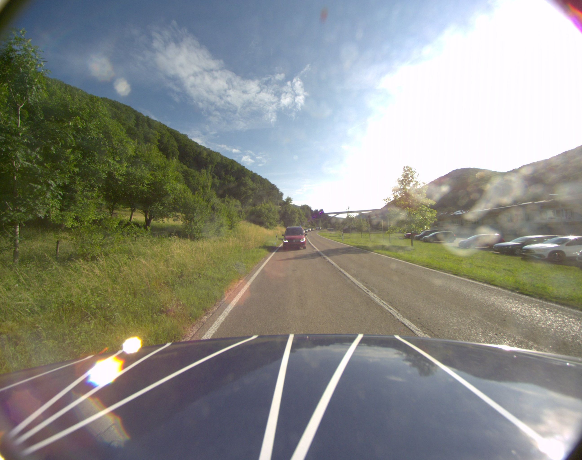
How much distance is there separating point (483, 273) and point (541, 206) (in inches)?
1560

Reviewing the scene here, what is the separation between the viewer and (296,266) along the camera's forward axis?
9058 mm

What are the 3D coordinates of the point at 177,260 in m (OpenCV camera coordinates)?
(-4.38, 1.09, 7.84)

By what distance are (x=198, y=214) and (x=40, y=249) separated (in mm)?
7952

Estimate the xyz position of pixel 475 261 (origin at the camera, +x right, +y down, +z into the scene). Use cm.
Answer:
(939, 152, 1049)

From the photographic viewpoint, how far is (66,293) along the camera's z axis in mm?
4653

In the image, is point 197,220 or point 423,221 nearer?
point 197,220

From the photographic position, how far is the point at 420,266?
815 cm

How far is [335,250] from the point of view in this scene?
14598 mm

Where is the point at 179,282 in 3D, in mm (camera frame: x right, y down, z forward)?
(-3699, 1649, 6717)

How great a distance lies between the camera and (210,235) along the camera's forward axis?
14.9 metres

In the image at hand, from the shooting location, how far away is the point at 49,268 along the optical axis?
18.7ft

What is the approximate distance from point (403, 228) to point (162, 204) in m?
20.3

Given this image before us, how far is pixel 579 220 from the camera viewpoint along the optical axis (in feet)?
98.8

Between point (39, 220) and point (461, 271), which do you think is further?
point (461, 271)

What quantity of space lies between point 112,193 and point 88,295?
1058 cm

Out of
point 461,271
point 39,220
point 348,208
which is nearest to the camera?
point 39,220

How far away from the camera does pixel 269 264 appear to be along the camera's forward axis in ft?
32.1

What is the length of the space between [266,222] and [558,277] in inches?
1521

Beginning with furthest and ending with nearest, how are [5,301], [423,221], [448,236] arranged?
[448,236] > [423,221] > [5,301]

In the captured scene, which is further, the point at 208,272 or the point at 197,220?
the point at 197,220

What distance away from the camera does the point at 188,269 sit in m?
7.13

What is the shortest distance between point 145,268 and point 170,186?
9.18m
